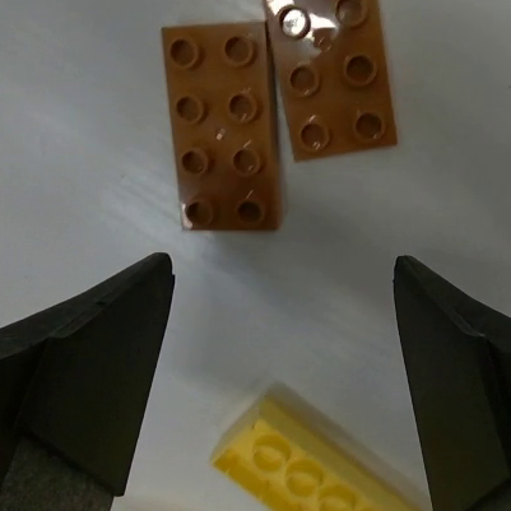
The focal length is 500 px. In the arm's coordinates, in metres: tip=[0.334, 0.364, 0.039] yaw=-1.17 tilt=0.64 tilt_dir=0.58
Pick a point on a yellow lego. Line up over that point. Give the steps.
Yellow lego: pixel (270, 454)
Spot straight below the gripper: (291, 244)
Offset right in the image ~ -0.006 m
Offset up in the image ~ -0.079 m
Image right, in the arm's axes = (cos(yaw), sin(yaw)) = (cos(-1.17), sin(-1.17)) = (0.390, -0.921)
Image up, in the arm's axes = (-sin(yaw), cos(yaw)) = (0.921, 0.390)
Move = offset right * image right + offset up * image up = -0.006 * (0.390, -0.921) + (-0.079) * (0.921, 0.390) = (-0.075, -0.025) m
Target = tip + move = (0.334, 0.364) + (-0.075, -0.025) = (0.259, 0.339) m
Distance to move = sqrt((-0.075)**2 + (-0.025)**2) = 0.079 m
Lined up already (within 0.02 m)? 0.079 >= 0.02, so no
